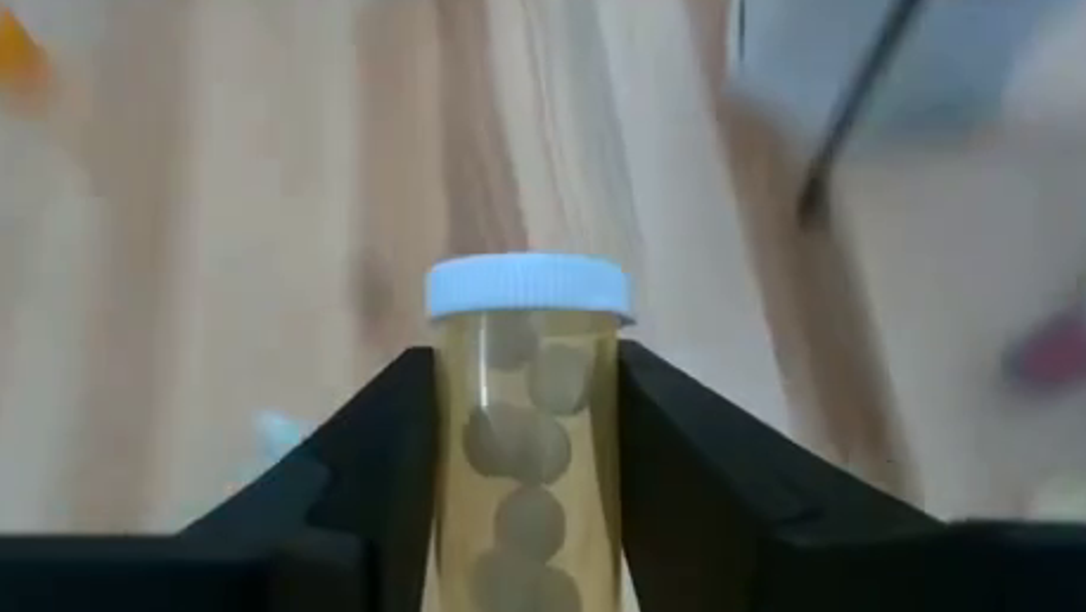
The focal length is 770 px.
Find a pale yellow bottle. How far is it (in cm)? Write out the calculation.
Location: (529, 311)
Edge pixels: (439, 462), (615, 462)
Size in the image = 615 - 439 = 176 px
Physical size ~ 2.1 cm
Distance = focal length * physical size / size in the image = 770 * 2.1 / 176 = 9.2 cm
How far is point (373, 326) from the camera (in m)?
0.346
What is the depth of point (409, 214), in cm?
36.9
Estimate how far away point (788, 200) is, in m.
0.343
